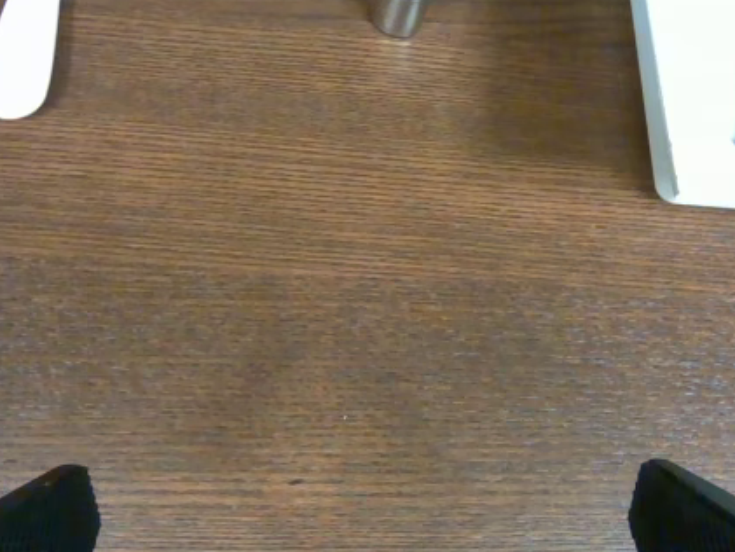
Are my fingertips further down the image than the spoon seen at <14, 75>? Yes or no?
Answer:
Yes.
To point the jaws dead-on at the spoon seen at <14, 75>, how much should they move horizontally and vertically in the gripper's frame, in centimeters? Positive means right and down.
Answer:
-12.0, -5.5
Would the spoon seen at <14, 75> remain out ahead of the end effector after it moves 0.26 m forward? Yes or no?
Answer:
No.
